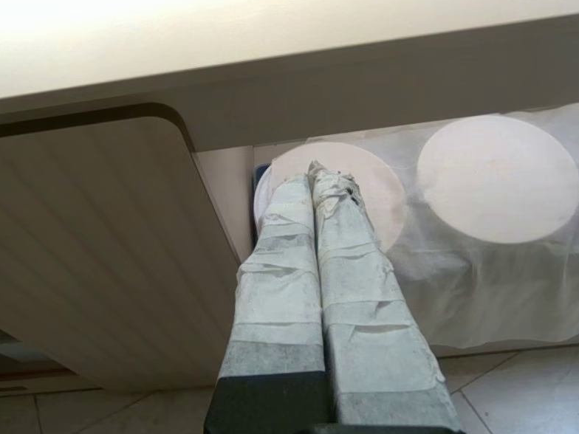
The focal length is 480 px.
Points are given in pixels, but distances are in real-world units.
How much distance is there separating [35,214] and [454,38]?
17.16 inches

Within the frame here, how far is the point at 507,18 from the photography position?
0.34 m

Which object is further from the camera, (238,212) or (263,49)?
(238,212)

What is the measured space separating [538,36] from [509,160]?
1.555 ft

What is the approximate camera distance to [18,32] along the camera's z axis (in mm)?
402

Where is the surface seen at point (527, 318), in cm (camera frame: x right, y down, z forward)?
(42.7, 18.2, 85.6)

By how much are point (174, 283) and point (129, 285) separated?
63mm

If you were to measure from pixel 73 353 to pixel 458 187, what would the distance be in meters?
0.74

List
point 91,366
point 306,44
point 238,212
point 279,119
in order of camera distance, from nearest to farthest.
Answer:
point 306,44 → point 279,119 → point 238,212 → point 91,366

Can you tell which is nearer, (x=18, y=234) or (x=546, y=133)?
(x=18, y=234)

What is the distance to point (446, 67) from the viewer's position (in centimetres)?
36.8

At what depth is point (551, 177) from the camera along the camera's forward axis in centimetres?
76.0

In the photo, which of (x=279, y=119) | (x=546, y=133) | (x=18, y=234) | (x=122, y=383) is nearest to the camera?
(x=279, y=119)

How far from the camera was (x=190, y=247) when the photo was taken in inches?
22.54

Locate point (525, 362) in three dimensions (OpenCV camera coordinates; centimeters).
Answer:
(53.4, 33.1, 108.2)

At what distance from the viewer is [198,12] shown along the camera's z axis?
1.268 ft

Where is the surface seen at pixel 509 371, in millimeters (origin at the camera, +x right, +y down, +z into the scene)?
(495, 349, 1076)

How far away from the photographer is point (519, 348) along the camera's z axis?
1092 millimetres

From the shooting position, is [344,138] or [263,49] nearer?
[263,49]

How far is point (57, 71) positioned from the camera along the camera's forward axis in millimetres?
364

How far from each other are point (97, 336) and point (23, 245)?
12.10 inches

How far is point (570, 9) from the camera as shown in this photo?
339mm

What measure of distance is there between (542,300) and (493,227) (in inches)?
6.95
